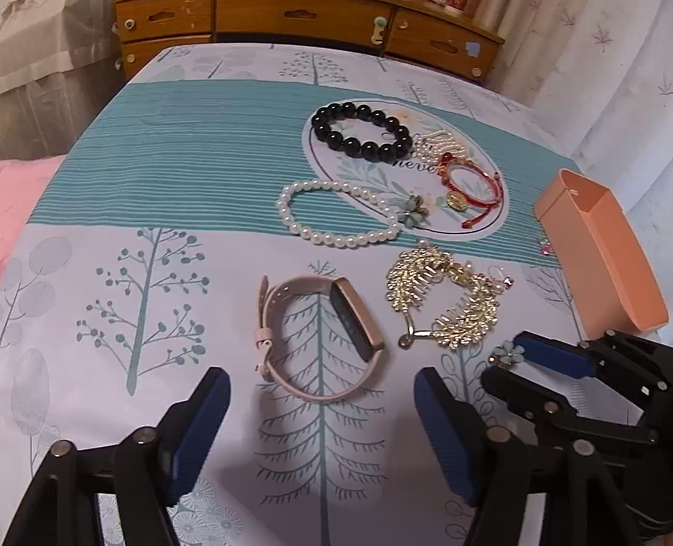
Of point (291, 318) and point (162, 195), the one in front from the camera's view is point (291, 318).
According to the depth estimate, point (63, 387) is 11.7 centimeters from the camera.
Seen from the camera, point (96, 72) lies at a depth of 66.3 centimeters.
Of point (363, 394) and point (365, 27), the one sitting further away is point (365, 27).
